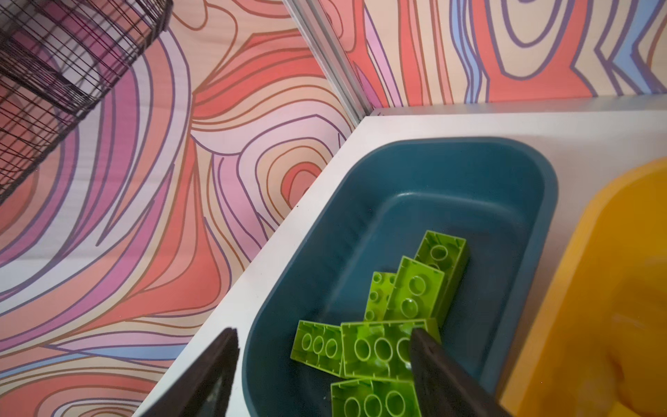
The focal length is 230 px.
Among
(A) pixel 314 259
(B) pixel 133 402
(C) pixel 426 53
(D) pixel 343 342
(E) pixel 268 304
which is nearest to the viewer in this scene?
(D) pixel 343 342

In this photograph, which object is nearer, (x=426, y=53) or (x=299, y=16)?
(x=426, y=53)

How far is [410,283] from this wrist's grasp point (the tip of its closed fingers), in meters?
0.104

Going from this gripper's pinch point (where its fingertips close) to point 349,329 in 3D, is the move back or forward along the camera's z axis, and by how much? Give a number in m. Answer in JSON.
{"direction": "forward", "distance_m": 0.092}

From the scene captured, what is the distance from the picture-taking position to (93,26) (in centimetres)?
26.1

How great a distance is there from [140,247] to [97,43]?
25.2cm

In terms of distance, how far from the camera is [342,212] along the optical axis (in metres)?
0.249

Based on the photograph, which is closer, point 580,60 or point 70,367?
point 580,60

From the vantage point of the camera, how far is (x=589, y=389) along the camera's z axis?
0.399 feet

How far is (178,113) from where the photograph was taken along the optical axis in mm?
339

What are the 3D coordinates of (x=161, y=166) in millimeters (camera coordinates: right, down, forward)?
(-234, -57, 345)

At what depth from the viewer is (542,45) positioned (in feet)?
0.750

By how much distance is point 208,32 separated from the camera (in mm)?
331

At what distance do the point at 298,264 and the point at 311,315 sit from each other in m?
0.055

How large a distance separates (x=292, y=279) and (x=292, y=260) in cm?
1.7

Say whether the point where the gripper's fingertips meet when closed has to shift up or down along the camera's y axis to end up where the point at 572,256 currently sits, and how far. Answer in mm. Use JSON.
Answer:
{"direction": "up", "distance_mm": 29}

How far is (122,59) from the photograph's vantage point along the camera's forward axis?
280mm

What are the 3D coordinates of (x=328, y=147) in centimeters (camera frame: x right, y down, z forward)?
(1.6, -11.6, 48.6)

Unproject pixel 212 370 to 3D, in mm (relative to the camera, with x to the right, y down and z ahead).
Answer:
(-33, 47, 72)

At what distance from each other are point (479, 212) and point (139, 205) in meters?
0.430

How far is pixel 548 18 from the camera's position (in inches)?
8.41

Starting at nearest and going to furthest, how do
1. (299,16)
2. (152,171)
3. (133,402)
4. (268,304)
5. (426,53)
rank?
(268,304)
(426,53)
(152,171)
(299,16)
(133,402)

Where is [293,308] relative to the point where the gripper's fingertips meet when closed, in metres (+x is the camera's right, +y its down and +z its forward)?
(-0.025, 0.042, 0.133)

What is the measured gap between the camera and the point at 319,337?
0.206m

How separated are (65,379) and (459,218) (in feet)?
1.910

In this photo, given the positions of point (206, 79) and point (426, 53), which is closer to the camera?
point (426, 53)

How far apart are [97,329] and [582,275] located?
0.548 meters
